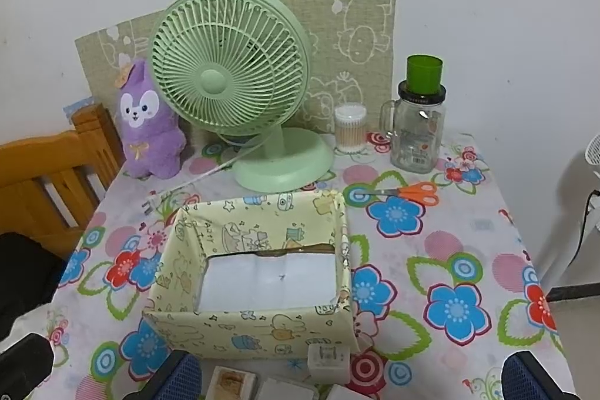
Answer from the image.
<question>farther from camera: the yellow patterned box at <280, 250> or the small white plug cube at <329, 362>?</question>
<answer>the yellow patterned box</answer>
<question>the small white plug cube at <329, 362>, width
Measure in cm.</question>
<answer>4.1 cm</answer>
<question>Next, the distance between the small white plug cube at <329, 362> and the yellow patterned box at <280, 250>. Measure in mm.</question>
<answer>191 mm</answer>
